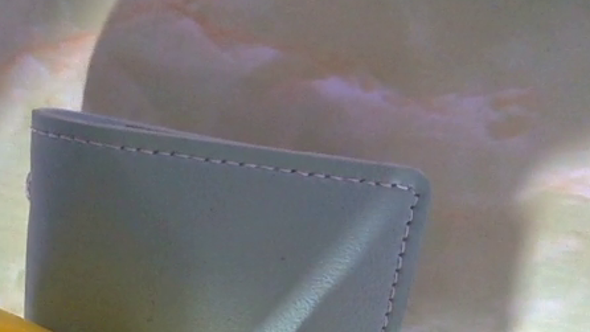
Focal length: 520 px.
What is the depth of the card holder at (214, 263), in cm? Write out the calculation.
Actual size ≈ 7.5 cm
Opposite edges: (27, 270), (405, 301)
Size in the image = √((405 - 27)² + (301 - 270)²) = 379 px
Distance = focal length × actual size / size in the image = 520 × 7.5 / 379 = 10.3 cm
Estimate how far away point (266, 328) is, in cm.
9.7
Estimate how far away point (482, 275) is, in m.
0.107
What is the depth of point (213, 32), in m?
0.102
